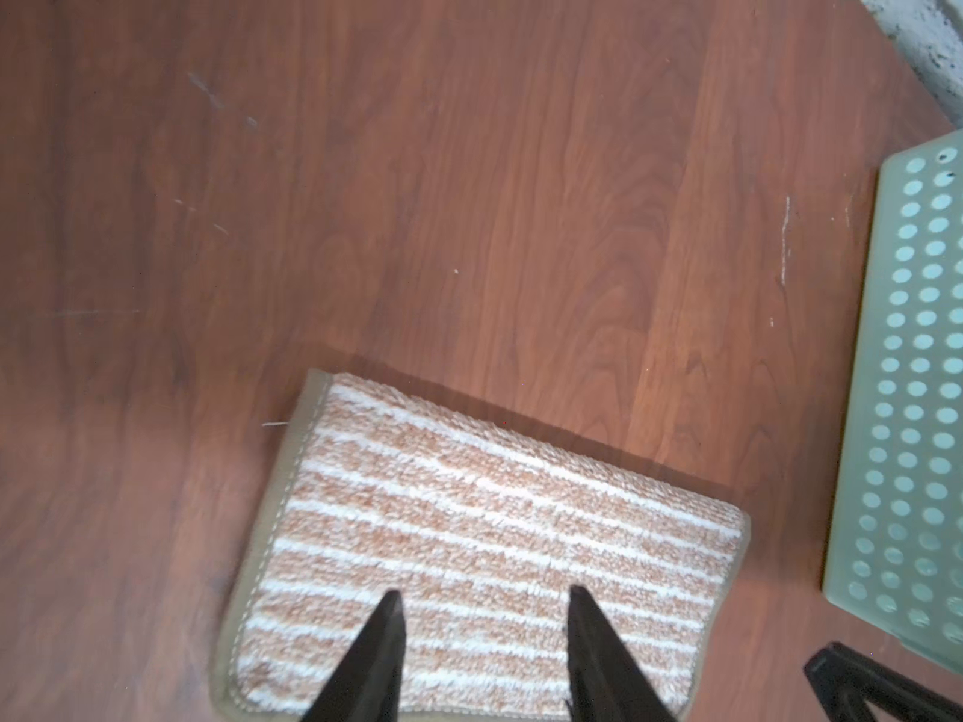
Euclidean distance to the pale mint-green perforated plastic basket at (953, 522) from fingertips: 12.2 in.
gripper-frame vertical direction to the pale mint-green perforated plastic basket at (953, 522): Down.
